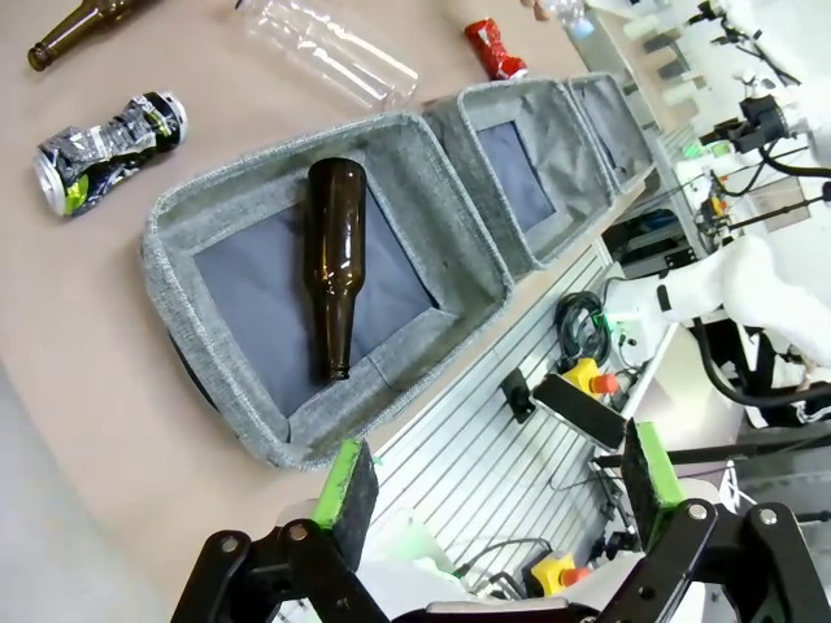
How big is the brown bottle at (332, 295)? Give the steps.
Actual size ≈ 19.6 cm
Opposite edges: (330, 379), (337, 159)
Size in pixels = √((337 − 330)² + (379 − 159)²) = 220 px
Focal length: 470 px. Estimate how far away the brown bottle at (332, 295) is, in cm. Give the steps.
Distance from the camera = focal length × actual size / size in pixels = 470 × 19.6 / 220 = 41.9 cm
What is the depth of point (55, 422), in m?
0.267
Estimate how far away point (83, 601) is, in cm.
24.5
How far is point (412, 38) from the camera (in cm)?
59.1
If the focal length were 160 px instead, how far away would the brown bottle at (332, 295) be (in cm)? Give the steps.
Distance from the camera = focal length × actual size / size in pixels = 160 × 19.6 / 220 = 14.3 cm
